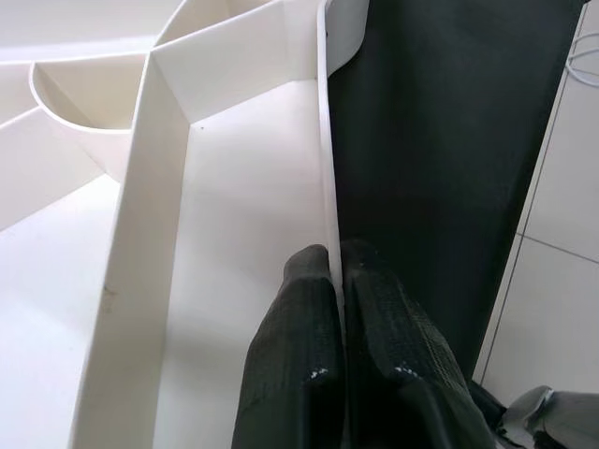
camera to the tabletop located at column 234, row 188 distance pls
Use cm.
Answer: The depth is 15.2 cm.
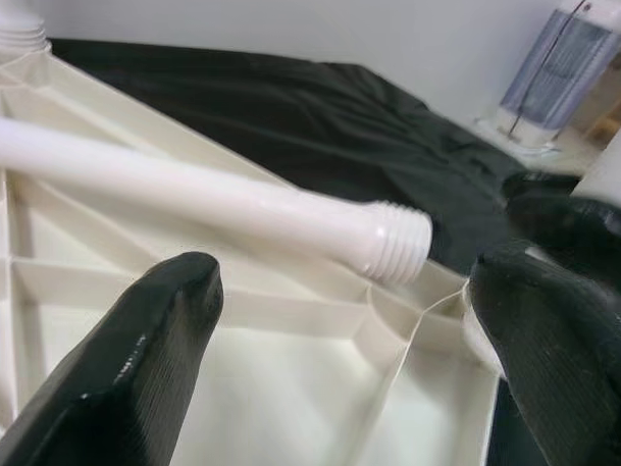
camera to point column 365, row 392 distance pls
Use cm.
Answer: The depth is 22.8 cm.
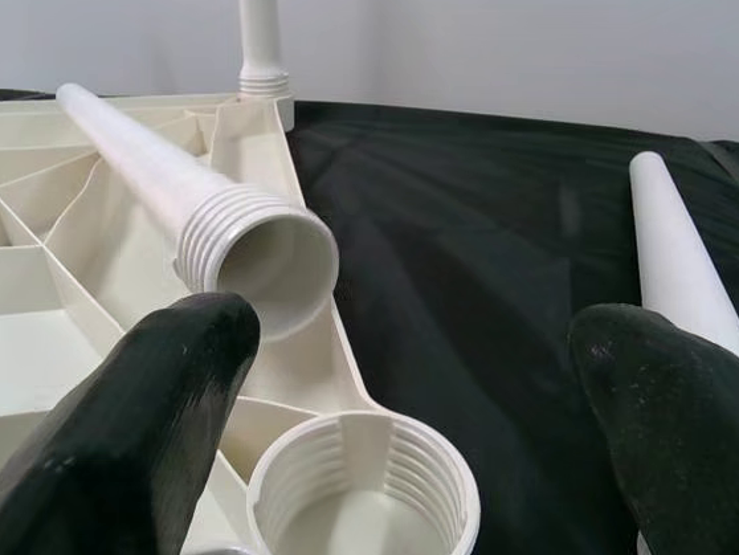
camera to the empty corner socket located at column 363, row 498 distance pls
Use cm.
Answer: The depth is 16.7 cm.
